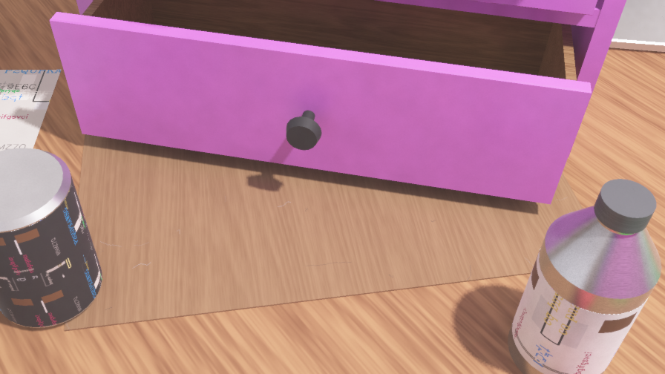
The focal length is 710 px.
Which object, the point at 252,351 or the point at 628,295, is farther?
the point at 252,351

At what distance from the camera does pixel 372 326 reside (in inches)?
20.14

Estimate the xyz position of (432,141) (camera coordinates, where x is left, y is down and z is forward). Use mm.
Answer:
(-78, -36, 553)

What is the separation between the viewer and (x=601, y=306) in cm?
40.9

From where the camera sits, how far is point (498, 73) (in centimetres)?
50.7

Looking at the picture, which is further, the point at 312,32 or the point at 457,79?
the point at 312,32

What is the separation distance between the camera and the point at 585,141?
2.172 ft

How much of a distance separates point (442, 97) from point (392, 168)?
0.084 meters

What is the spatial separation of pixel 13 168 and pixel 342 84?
234mm

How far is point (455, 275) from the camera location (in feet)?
1.786

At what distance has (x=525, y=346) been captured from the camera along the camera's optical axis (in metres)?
0.474

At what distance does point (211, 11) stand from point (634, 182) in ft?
1.461

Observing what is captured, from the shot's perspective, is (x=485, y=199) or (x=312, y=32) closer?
(x=485, y=199)

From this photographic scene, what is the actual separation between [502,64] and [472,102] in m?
0.177

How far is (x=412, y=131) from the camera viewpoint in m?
0.550

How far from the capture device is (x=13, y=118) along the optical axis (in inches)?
25.89

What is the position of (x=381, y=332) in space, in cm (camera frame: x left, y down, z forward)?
(-3.5, 10.4, 50.8)
